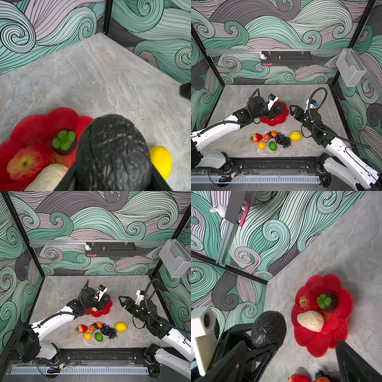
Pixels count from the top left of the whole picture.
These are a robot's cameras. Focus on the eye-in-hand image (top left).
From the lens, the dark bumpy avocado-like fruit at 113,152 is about 0.062 metres away.
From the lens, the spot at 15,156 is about 0.240 metres away.
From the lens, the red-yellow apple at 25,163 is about 0.235 metres away.
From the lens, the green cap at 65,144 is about 0.263 metres away.
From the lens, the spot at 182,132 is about 0.338 metres away.
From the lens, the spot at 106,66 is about 0.516 metres away.
